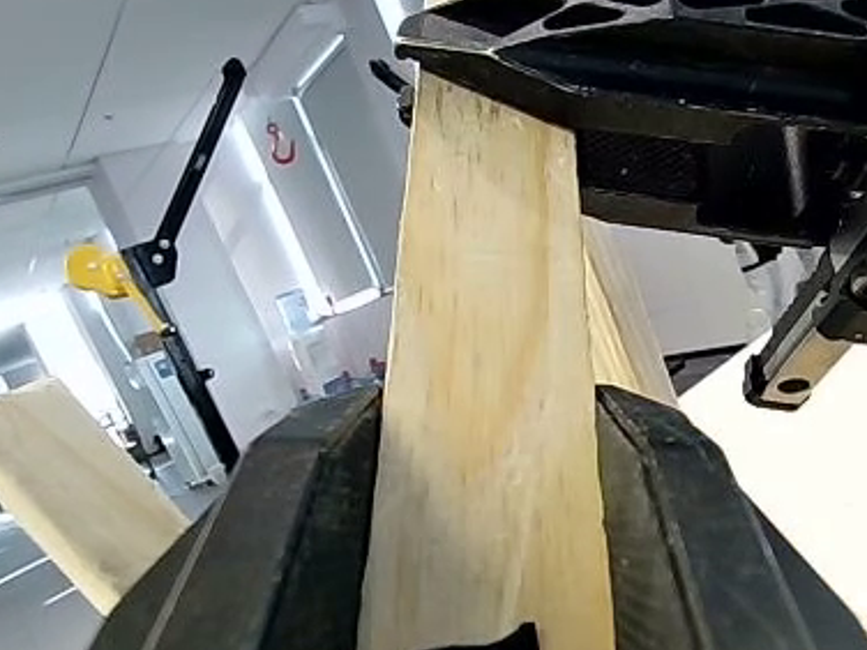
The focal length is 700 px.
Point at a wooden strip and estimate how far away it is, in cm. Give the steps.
Location: (485, 538)
Endpoints: (378, 474), (594, 457)
Size in the image = √((594 - 378)² + (474 - 457)²) = 217 px
Actual size ≈ 2.5 cm
Distance from the camera = focal length · actual size / size in the image = 700 · 2.5 / 217 = 8.1 cm
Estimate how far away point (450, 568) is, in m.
0.074
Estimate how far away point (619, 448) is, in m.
0.079
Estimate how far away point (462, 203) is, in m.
0.103
